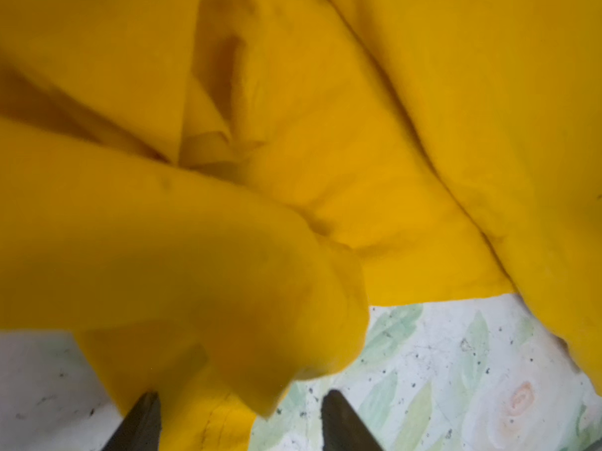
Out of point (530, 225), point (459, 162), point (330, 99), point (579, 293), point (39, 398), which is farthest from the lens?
point (579, 293)

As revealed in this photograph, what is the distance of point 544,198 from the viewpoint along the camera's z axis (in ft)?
0.61

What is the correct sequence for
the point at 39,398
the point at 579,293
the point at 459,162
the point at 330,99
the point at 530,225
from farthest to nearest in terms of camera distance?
the point at 579,293
the point at 530,225
the point at 459,162
the point at 330,99
the point at 39,398

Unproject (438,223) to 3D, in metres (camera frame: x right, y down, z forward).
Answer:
(0.057, -0.001, 0.157)

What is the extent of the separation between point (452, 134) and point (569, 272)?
0.12 m

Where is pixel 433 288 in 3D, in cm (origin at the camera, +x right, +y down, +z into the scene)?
(5.9, 2.7, 16.8)

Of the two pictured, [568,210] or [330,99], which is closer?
[330,99]

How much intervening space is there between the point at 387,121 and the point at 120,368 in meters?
0.12

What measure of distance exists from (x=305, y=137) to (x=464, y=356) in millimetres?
154

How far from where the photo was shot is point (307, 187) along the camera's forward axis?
11.5 cm

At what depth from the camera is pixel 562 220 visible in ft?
0.64

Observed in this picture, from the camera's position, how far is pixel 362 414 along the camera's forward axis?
6.35 inches

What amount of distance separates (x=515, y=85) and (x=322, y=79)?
94mm

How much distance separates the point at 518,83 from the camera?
15.8 cm

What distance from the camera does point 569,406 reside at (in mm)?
292

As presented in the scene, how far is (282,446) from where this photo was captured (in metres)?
0.14

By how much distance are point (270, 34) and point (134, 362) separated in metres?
0.10

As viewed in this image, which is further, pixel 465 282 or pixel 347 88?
pixel 465 282

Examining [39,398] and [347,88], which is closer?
[39,398]

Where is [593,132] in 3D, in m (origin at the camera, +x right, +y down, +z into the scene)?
(0.138, -0.042, 0.189)

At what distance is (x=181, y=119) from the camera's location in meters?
0.06

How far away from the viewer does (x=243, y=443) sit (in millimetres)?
118

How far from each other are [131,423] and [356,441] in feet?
0.17
